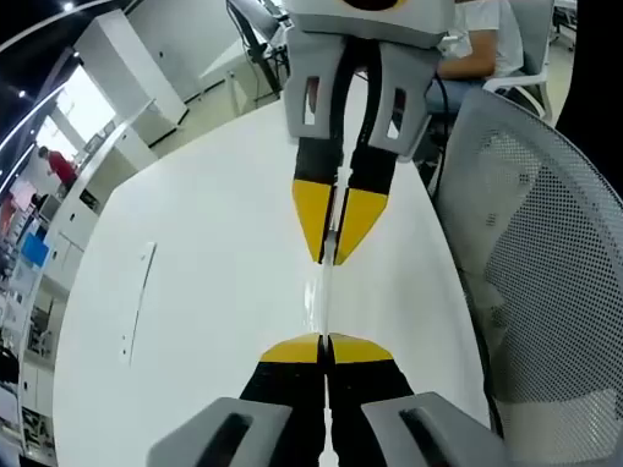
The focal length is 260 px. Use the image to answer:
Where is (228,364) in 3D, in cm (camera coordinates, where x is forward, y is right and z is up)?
(32.1, -11.8, -18.6)

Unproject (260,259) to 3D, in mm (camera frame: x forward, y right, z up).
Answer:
(404, -81, -42)

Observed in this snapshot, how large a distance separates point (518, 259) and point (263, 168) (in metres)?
0.49

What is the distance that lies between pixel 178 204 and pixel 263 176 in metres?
0.27

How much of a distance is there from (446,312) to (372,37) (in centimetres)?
27.2

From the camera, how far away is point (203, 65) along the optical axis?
3499mm

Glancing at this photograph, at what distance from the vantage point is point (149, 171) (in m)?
0.88

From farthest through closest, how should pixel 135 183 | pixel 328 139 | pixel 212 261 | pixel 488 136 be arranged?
1. pixel 135 183
2. pixel 212 261
3. pixel 488 136
4. pixel 328 139

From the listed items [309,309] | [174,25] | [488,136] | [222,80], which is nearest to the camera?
[488,136]

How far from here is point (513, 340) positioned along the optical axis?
199 millimetres

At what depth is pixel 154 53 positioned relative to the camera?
3.10 m

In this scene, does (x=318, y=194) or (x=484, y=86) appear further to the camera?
(x=484, y=86)

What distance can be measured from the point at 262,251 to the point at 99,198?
3.50 m

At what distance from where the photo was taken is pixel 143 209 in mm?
699

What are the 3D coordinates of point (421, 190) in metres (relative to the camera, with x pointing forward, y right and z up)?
(0.356, 0.162, 0.063)

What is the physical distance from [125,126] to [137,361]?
3.20 meters

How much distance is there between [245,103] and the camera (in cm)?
278.4

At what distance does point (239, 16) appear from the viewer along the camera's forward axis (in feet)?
1.97

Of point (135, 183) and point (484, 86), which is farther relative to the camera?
point (135, 183)

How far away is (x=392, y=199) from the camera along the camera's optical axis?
0.37 metres

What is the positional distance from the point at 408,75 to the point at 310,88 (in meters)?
0.05

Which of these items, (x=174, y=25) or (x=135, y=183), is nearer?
(x=135, y=183)

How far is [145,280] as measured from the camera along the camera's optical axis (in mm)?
501
